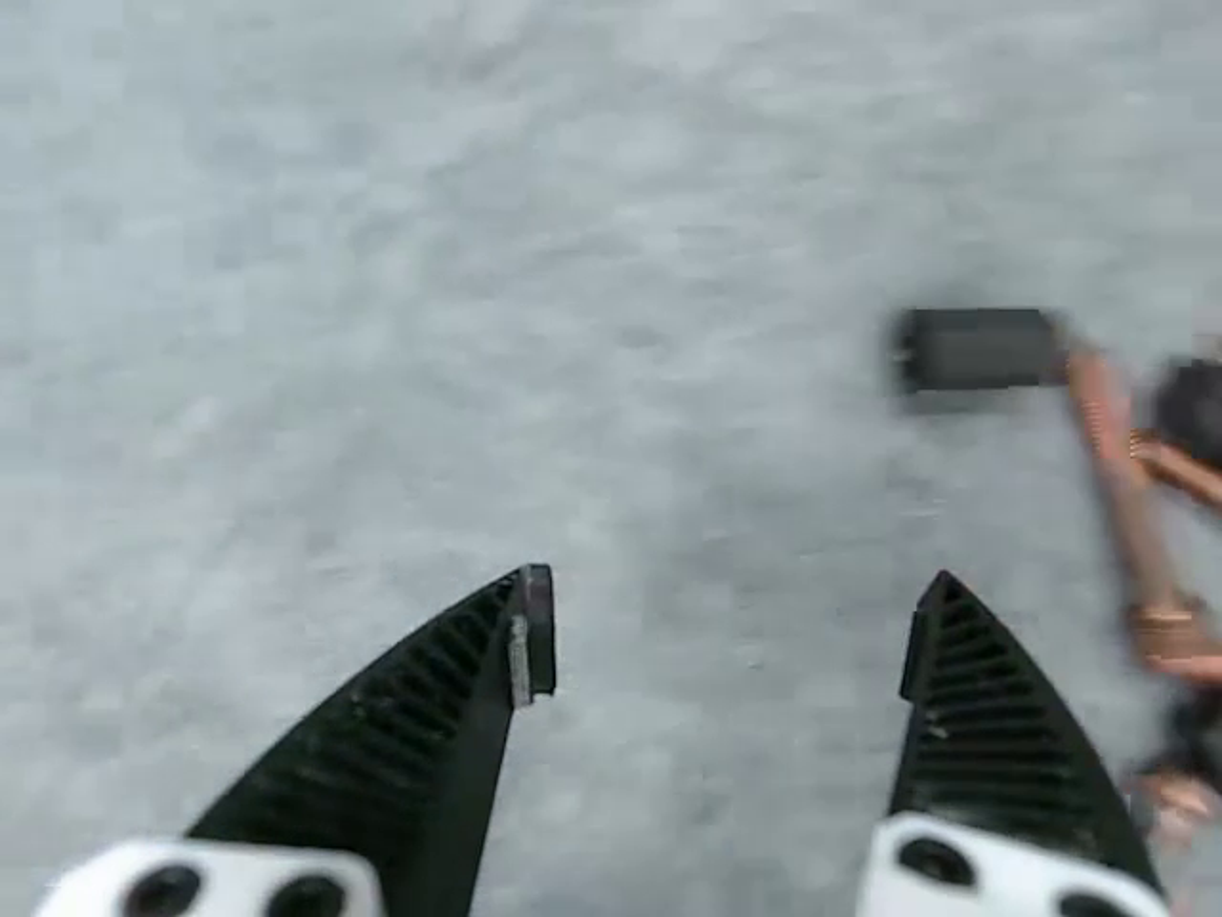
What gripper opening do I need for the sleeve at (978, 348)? Around 1.8 centimeters across.
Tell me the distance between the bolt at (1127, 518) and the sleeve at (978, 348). Approximately 6.3 centimeters.
